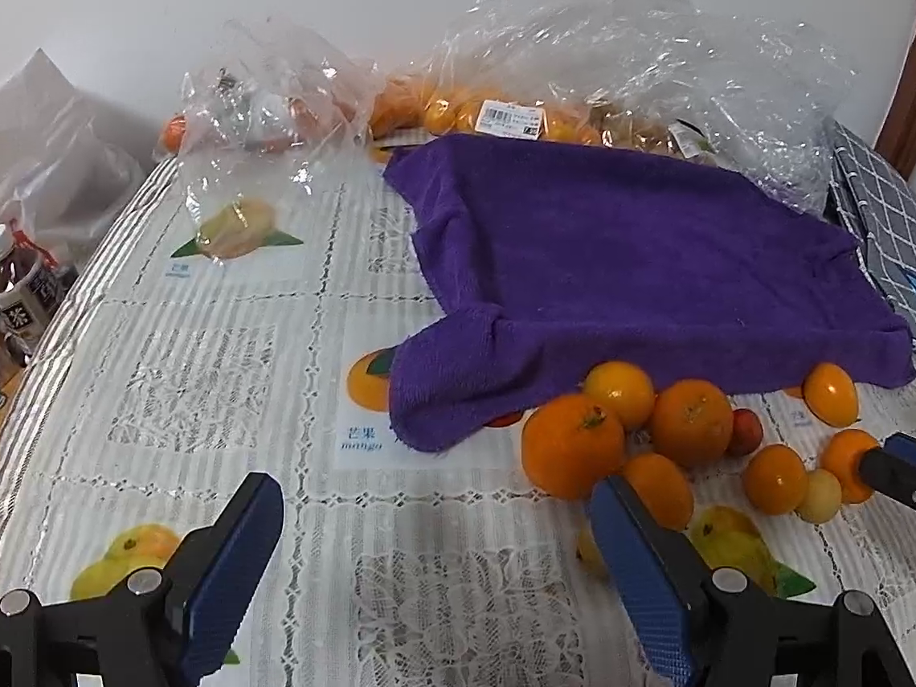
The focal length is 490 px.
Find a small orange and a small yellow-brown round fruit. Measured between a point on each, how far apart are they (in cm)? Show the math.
Small orange: at (573, 440), depth ≈ 17.7 cm
Small yellow-brown round fruit: at (823, 498), depth ≈ 17.3 cm
Gap in the image plane ≈ 13.7 cm
Depth gap = 17.7 - 17.3 = 0.4 cm
Total distance = sqrt(gap in the image plane^2 + depth gap^2) = sqrt(13.7^2 + 0.4^2) = 13.7 cm
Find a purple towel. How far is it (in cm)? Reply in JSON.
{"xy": [559, 259], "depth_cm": 29.9}
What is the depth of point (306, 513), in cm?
18.3
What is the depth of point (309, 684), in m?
0.137
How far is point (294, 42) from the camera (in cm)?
33.9
